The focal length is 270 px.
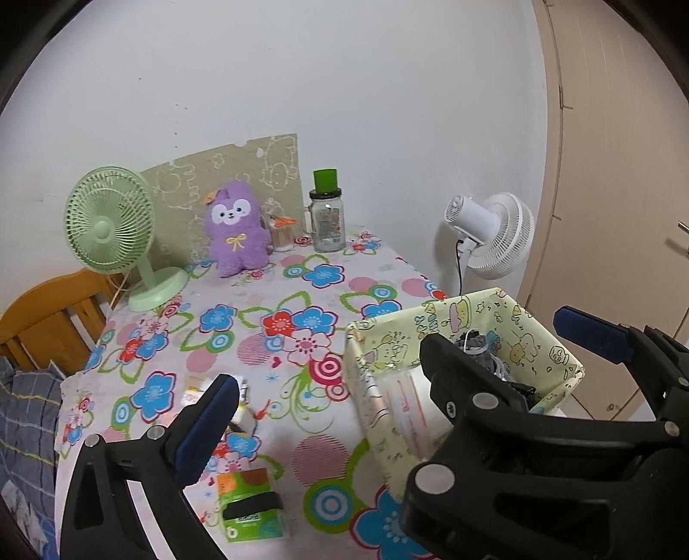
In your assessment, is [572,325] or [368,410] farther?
[368,410]

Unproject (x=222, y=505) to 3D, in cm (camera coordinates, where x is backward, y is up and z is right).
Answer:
(-16.5, -18.2, -11.2)

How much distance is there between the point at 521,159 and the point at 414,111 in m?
0.55

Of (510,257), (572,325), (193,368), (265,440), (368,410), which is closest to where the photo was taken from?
(572,325)

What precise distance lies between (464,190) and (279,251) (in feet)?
2.15

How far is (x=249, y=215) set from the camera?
53.8cm

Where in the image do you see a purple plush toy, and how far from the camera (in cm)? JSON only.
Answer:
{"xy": [235, 235], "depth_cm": 51.8}

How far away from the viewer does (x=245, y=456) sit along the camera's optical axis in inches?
8.98

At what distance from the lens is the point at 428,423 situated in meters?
0.22

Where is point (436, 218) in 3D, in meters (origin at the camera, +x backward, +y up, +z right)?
(-0.830, 0.278, 0.302)

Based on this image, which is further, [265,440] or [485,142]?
[485,142]

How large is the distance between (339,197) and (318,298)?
240mm

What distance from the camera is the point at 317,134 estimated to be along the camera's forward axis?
57.1 centimetres

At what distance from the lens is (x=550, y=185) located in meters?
0.82

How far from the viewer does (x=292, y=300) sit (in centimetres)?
45.5

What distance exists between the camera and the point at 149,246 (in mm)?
402

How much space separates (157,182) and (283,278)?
42.0cm

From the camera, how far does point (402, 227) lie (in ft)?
2.64
